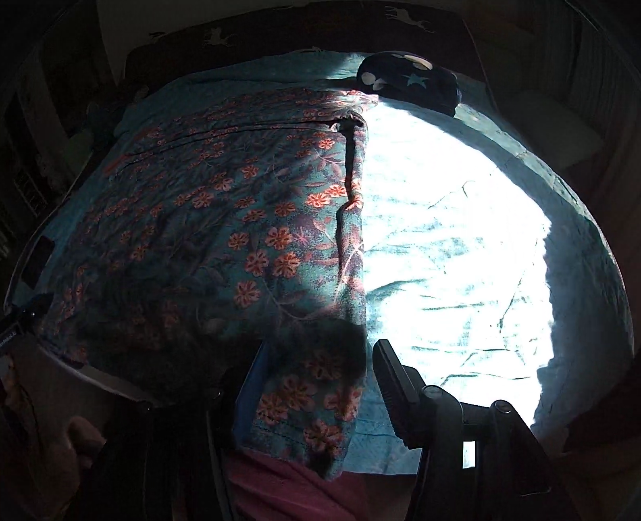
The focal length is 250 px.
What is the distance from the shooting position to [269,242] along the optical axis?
7.25 inches

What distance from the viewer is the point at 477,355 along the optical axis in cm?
13.2

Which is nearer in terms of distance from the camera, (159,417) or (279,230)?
(159,417)

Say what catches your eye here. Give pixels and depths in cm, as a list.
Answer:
- dress (240,224): 19.8 cm

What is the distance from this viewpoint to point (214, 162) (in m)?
0.264

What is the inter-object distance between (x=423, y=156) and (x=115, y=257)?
354mm

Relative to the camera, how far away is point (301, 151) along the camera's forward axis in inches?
10.00

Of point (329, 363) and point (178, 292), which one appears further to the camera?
point (178, 292)

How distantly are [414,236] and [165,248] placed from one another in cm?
21.2

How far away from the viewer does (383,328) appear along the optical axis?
0.145 meters

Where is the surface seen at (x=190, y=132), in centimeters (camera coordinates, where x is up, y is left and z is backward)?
(20.7, 20.3, -31.5)

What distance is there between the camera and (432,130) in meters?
0.314

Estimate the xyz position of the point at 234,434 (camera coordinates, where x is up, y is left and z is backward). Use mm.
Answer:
(-51, 26, -57)

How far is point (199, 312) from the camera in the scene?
152mm

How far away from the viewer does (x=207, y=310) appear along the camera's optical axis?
15.3 centimetres

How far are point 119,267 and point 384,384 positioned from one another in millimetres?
246

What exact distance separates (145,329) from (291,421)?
4.96 inches

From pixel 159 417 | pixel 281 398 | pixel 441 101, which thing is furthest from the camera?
pixel 441 101
